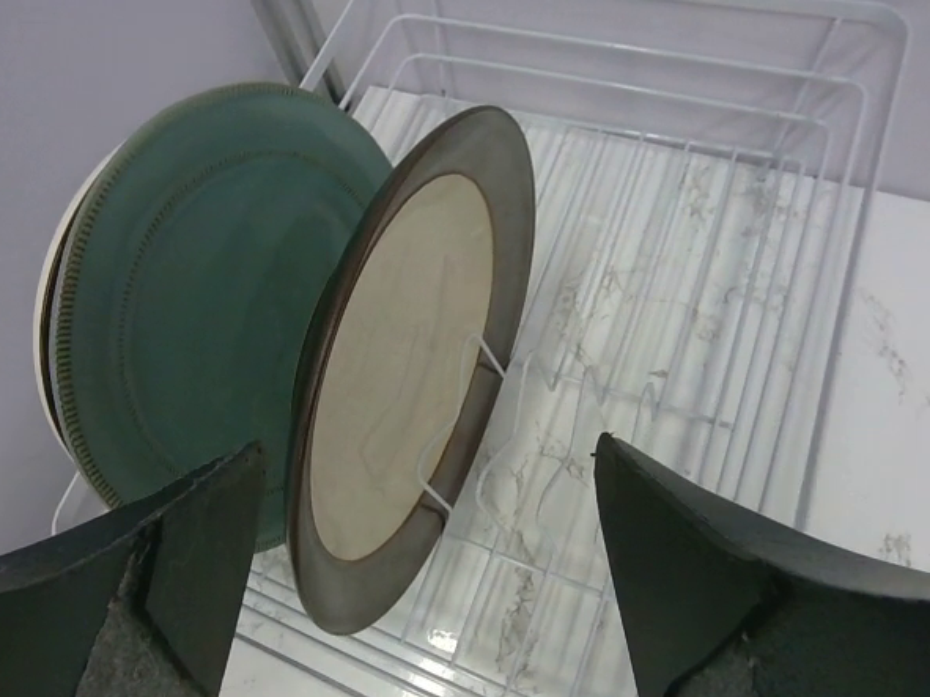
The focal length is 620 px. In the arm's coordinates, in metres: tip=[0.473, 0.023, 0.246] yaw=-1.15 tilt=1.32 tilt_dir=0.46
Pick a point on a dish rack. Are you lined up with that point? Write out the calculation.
Dish rack: at (707, 150)
Going straight down, the gripper lands at: (493, 576)
Offset right in the picture ~ 0.162 m
Offset up in the picture ~ 0.281 m
Picture right, in the arm's axes = (cos(yaw), sin(yaw)) = (cos(-1.15), sin(-1.15)) = (0.408, -0.913)
Picture up, in the arm's axes = (-sin(yaw), cos(yaw)) = (0.913, 0.408)
Move = offset right * picture right + offset up * picture up = 0.162 * (0.408, -0.913) + 0.281 * (0.913, 0.408) = (0.323, -0.033) m
Goal = tip + move = (0.473, 0.023) + (0.323, -0.033) = (0.796, -0.010) m
Length of the move = sqrt(0.323**2 + (-0.033)**2) = 0.325 m
Lined up (within 0.02 m)? 0.325 >= 0.02, so no
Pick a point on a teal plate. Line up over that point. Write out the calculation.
Teal plate: at (211, 232)
Going straight down, the gripper lands at: (493, 576)
Offset right in the picture ~ -0.103 m
Offset up in the picture ~ 0.122 m
Picture right, in the arm's axes = (cos(yaw), sin(yaw)) = (cos(-1.15), sin(-1.15)) = (0.408, -0.913)
Picture up, in the arm's axes = (-sin(yaw), cos(yaw)) = (0.913, 0.408)
Move = offset right * picture right + offset up * picture up = -0.103 * (0.408, -0.913) + 0.122 * (0.913, 0.408) = (0.069, 0.144) m
Goal = tip + move = (0.473, 0.023) + (0.069, 0.144) = (0.542, 0.167) m
Length of the move = sqrt(0.069**2 + 0.144**2) = 0.160 m
Lined up to begin with (within 0.02 m)? 0.160 >= 0.02, so no
